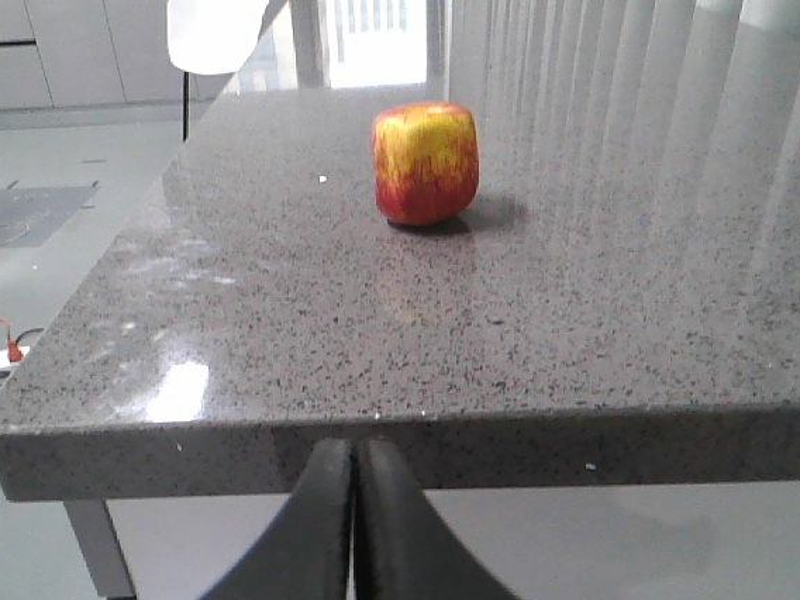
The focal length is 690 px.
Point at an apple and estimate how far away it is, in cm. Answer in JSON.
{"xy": [426, 162], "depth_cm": 39.0}
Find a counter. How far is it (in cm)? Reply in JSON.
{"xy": [330, 340], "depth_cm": 31.8}
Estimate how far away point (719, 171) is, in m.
0.47
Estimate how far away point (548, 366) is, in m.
0.29
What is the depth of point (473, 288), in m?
0.35
